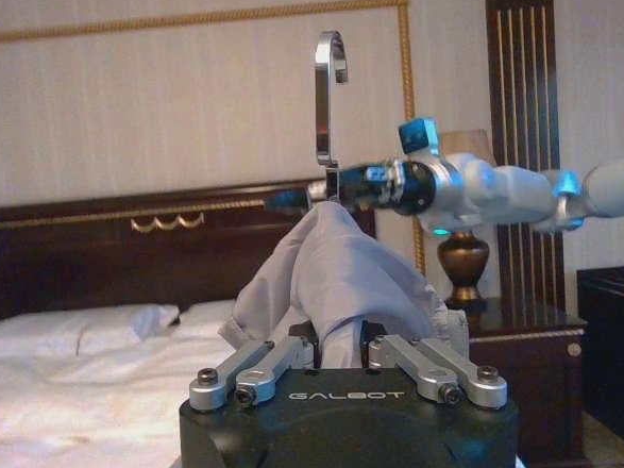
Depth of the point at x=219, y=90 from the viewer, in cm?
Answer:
Looks like 196.2 cm.
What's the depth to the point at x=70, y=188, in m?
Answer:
Around 1.999 m.
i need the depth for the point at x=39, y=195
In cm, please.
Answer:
Roughly 200.2 cm from the viewpoint.
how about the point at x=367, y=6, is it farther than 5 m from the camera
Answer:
no
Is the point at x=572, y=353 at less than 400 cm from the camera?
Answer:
yes
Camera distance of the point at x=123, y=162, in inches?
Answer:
78.3 in or so.
